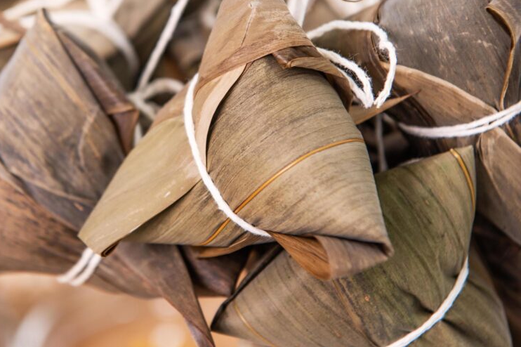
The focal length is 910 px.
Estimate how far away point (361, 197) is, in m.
0.23
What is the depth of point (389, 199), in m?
0.27
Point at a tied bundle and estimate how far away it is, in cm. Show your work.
Location: (252, 151)
Edges: (185, 241), (323, 58)
Span in pixels = sqrt((323 - 185)**2 + (241 - 58)**2) = 229 px
Physical span ~ 6.3 cm
Distance = focal length * physical span / span in pixels = 910 * 6.3 / 229 = 25.0 cm
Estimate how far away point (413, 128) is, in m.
0.28
